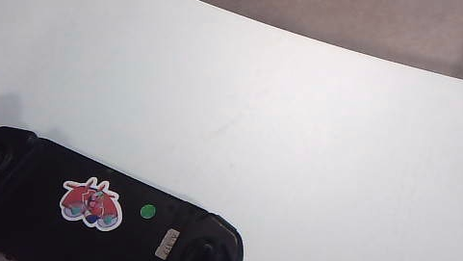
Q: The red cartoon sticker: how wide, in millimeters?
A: about 28 millimeters
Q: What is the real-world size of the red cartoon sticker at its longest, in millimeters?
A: about 42 millimeters
